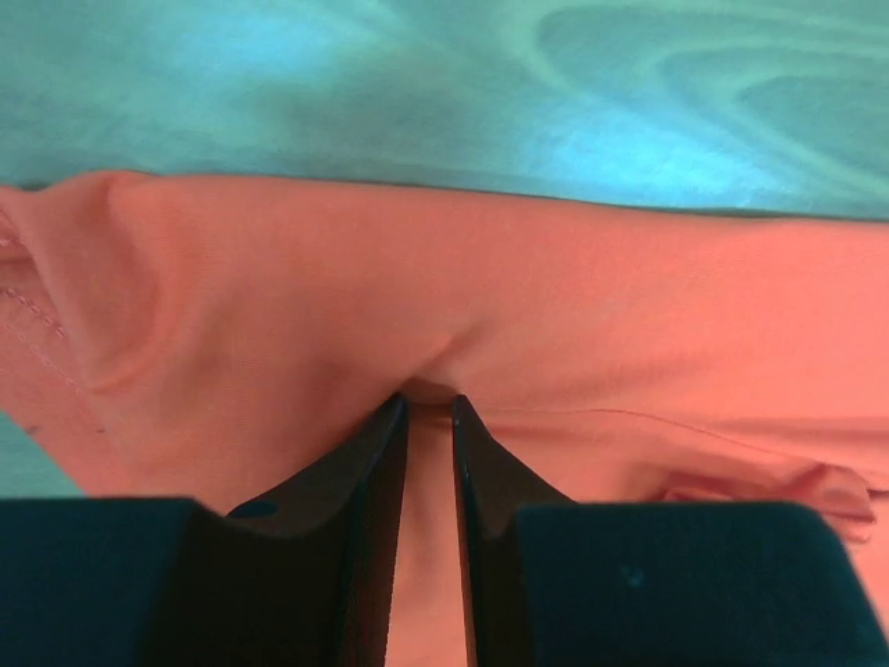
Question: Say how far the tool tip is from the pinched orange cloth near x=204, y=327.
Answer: 6.0 centimetres

